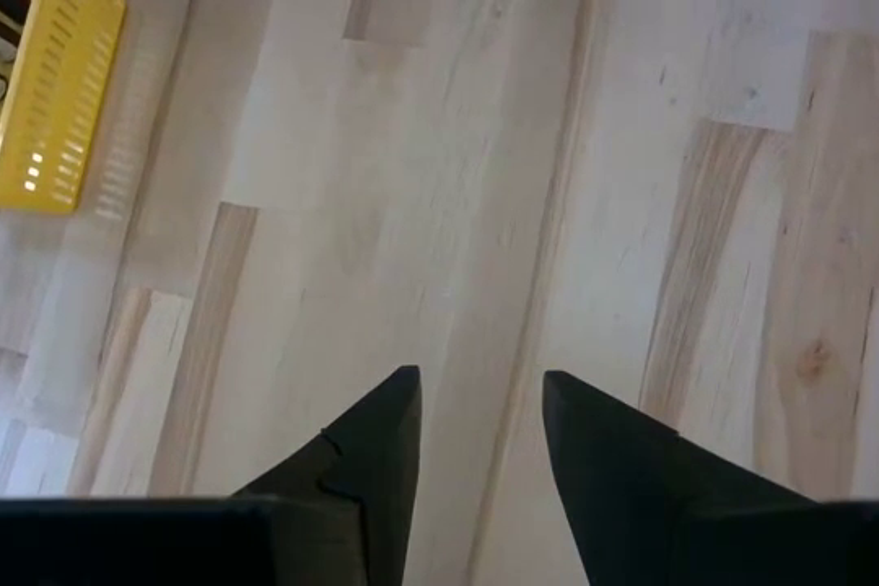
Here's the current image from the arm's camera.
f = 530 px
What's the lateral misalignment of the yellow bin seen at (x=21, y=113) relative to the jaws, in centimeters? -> Maybe 19.8 cm left.
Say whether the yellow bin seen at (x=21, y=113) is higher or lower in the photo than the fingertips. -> The yellow bin seen at (x=21, y=113) is higher in the photo.
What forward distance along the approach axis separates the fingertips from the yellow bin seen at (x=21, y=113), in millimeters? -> Around 154 mm to go.
